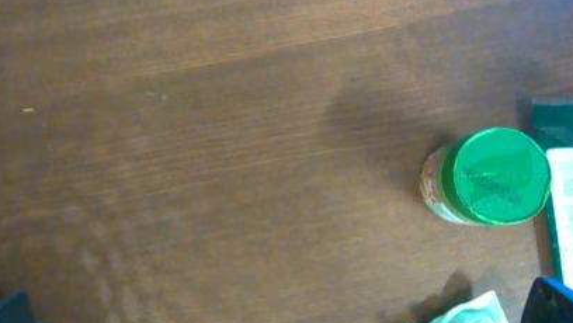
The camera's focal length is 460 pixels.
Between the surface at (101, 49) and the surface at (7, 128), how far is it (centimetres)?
roughly 11.3 centimetres
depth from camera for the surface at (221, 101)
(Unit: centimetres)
The surface at (221, 101) sits about 40.6 centimetres away.
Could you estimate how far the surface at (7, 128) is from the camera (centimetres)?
Depth: 40.6 centimetres.
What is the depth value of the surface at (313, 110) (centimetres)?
Somewhere near 40.4 centimetres.
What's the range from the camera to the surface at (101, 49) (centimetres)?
Maybe 41.4 centimetres.
